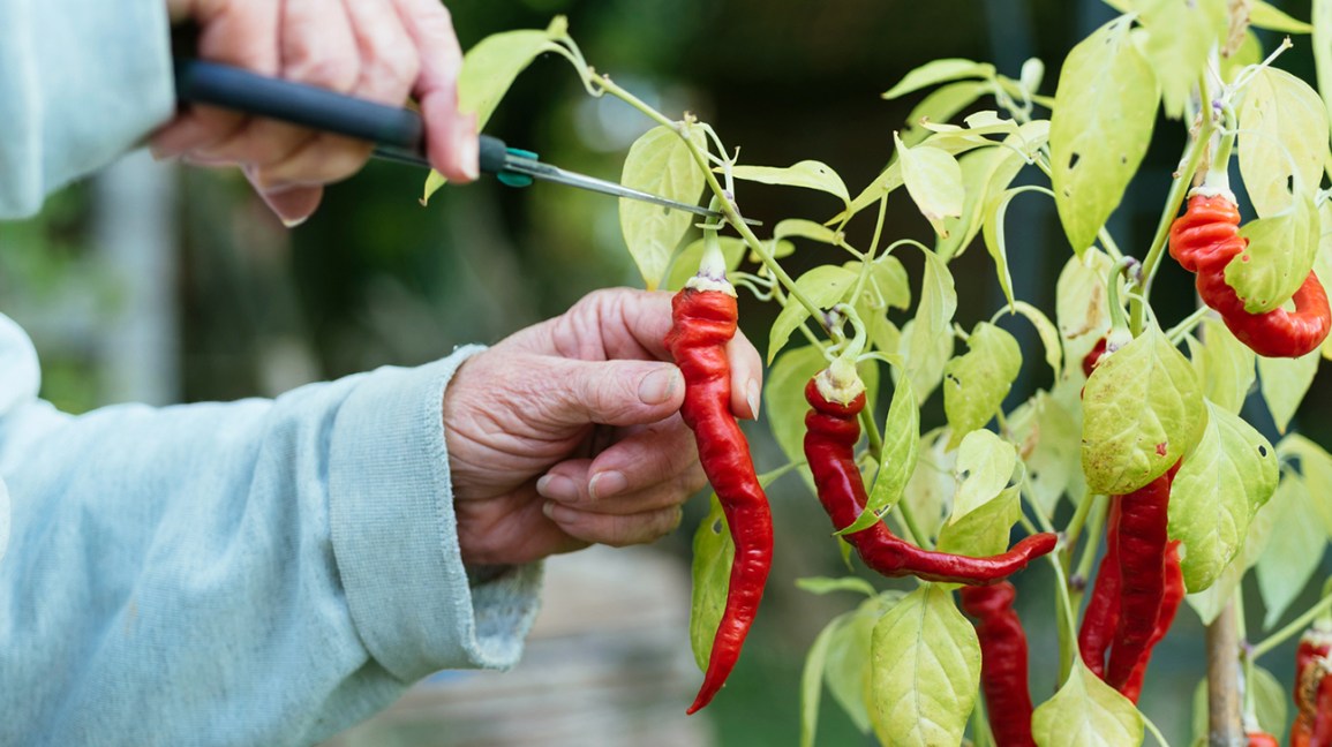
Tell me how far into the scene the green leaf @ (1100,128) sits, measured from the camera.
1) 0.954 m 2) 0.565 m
2
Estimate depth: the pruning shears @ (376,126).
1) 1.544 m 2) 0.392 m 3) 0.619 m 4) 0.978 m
3
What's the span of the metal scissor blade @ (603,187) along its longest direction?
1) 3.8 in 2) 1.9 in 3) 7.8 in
1
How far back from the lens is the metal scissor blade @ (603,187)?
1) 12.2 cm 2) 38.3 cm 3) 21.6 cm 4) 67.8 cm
4
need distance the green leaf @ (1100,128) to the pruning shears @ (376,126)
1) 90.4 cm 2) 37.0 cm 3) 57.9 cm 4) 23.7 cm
4
